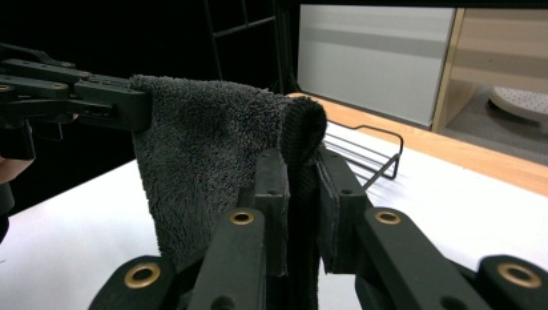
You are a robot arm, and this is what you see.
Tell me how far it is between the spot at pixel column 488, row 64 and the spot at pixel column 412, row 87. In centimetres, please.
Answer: The distance of the spot at pixel column 488, row 64 from the spot at pixel column 412, row 87 is about 30.9 centimetres.
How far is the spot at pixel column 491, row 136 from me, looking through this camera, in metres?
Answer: In this image, the depth of the spot at pixel column 491, row 136 is roughly 1.433 metres.
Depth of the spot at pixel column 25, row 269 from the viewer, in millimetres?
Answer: The range from the camera to the spot at pixel column 25, row 269 is 326 millimetres.
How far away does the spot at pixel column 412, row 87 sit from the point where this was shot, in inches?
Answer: Looking through the camera, the spot at pixel column 412, row 87 is about 55.4 inches away.
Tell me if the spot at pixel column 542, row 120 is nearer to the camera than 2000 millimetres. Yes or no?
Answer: Yes.
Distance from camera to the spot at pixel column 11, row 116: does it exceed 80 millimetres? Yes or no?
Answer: Yes.
